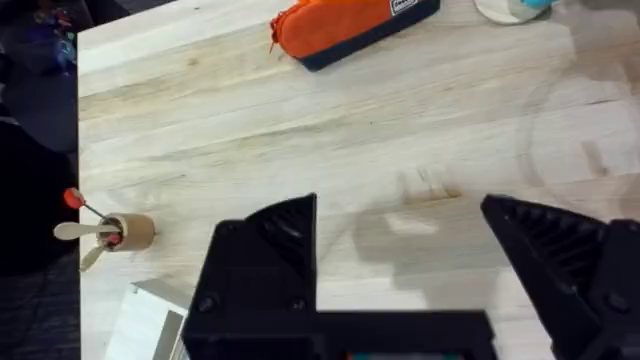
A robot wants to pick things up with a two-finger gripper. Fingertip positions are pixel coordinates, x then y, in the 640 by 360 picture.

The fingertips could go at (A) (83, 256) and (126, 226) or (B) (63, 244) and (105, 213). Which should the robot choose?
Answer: B

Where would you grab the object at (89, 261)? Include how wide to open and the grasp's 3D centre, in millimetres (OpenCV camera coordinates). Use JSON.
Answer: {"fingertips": [[107, 206], [128, 254]], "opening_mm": 86, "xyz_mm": [-307, 71, 560]}

